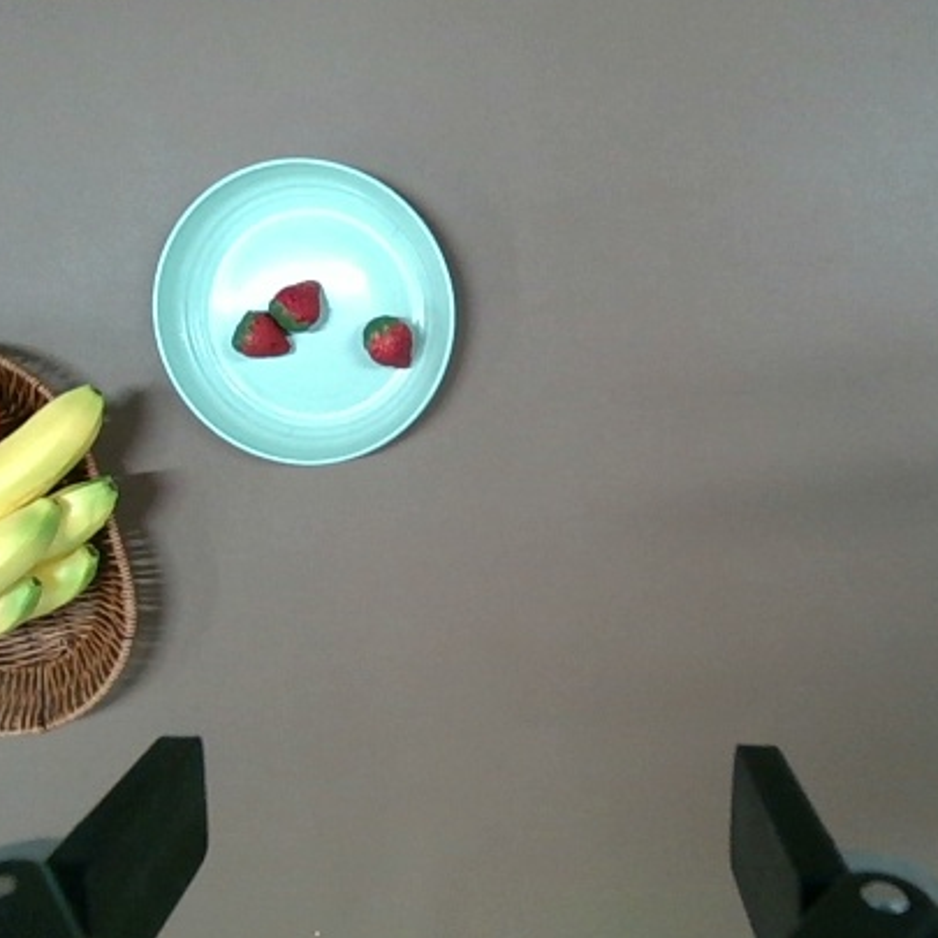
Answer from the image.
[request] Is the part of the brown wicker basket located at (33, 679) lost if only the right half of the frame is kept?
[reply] yes
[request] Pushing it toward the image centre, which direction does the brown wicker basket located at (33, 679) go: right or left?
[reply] right
